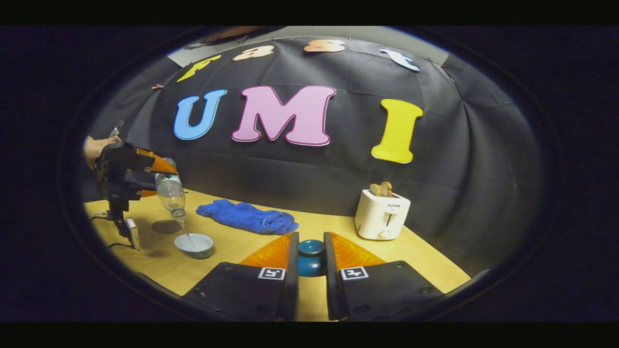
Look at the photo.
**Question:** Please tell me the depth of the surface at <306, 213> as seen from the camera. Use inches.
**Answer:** 22 inches

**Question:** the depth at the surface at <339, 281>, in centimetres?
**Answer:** 6 centimetres

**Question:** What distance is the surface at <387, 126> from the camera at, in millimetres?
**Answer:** 432 millimetres

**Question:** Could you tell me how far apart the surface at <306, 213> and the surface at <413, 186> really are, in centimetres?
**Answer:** 47 centimetres

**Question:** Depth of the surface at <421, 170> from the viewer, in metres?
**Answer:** 0.46 metres

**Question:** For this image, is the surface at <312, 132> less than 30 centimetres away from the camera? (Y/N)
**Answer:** N

